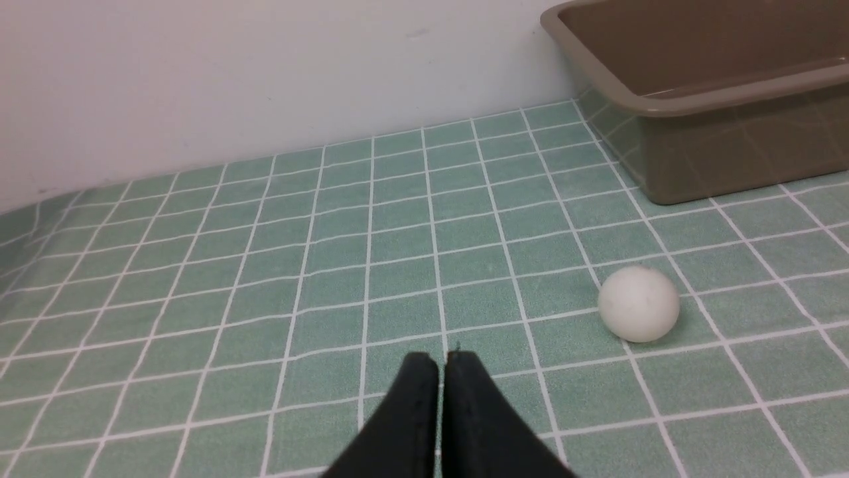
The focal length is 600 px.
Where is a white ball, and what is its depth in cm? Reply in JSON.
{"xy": [638, 294], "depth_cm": 30.5}
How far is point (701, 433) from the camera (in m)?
0.270
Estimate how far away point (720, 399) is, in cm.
28.1
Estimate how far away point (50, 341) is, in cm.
39.3
